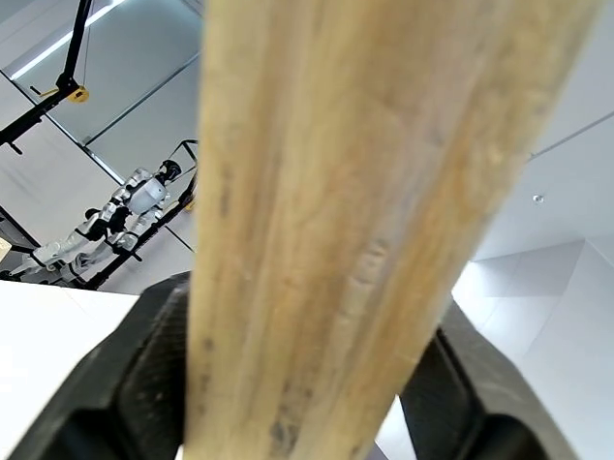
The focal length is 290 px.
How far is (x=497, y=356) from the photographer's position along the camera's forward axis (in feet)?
0.194

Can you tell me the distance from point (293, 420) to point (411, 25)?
2.90 inches

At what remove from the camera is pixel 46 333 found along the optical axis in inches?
21.09

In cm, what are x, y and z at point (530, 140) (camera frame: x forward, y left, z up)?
(4.4, -3.2, 1.3)

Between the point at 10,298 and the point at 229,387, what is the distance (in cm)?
73.2

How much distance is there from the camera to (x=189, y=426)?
0.064 m

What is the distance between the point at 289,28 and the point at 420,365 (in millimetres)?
70

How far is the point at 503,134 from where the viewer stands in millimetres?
42

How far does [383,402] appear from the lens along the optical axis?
61 mm

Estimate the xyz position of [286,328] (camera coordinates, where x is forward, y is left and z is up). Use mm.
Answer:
(54, 4, -18)

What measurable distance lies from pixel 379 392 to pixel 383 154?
0.156ft

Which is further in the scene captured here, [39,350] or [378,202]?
[39,350]

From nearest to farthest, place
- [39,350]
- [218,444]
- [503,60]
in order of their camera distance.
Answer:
1. [503,60]
2. [218,444]
3. [39,350]

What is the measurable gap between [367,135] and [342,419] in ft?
0.187

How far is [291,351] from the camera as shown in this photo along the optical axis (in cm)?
5.5

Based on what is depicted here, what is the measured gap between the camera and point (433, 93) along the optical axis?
1.82 inches

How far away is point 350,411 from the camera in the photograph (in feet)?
0.196

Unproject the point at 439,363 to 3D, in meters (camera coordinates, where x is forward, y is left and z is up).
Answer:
(0.059, -0.027, -0.028)

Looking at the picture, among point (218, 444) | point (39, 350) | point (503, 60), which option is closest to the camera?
point (503, 60)

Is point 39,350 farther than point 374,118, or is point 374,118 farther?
point 39,350

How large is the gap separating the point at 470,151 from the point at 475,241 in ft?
0.052

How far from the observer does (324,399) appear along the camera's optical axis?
0.058 meters

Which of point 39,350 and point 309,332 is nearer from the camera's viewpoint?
point 309,332
